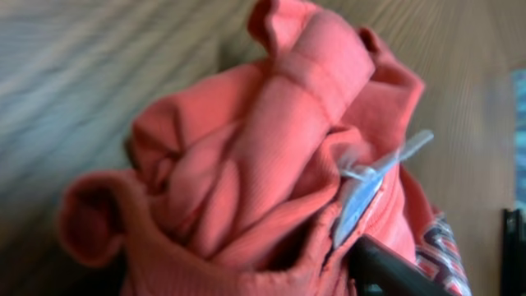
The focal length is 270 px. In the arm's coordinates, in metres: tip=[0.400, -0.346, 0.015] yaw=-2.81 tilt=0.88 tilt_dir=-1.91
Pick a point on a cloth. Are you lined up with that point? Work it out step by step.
Cloth: at (216, 216)
Spot straight below the gripper: (261, 243)
Gap right in the image ≈ -0.024 m
Gap up in the image ≈ 0.009 m
Image right, in the arm's axes = (cos(yaw), sin(yaw)) = (cos(-2.81), sin(-2.81)) = (-0.946, -0.326)
Image up, in the arm's axes = (-sin(yaw), cos(yaw)) = (0.326, -0.946)
Move = gap right * image right + gap up * image up = -0.024 * (-0.946, -0.326) + 0.009 * (0.326, -0.946) = (0.026, -0.001) m
New position = tip + move = (0.400, -0.346) + (0.026, -0.001) = (0.426, -0.347) m
Length of the move = sqrt(0.026^2 + (-0.001)^2) = 0.026 m
Lined up (within 0.02 m)? 0.026 >= 0.02, so no
